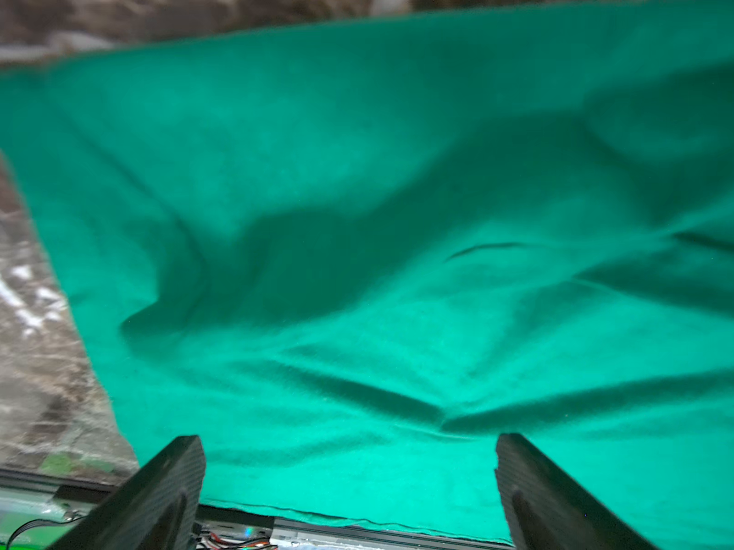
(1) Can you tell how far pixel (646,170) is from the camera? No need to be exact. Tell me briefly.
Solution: Roughly 3 inches.
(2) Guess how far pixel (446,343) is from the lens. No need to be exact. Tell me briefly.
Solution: Roughly 5 inches.
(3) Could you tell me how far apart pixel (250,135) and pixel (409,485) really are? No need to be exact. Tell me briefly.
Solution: Estimated: 9 inches.
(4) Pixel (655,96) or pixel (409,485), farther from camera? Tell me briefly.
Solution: Pixel (409,485) is farther.
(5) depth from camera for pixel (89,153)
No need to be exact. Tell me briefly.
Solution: Roughly 3 inches.
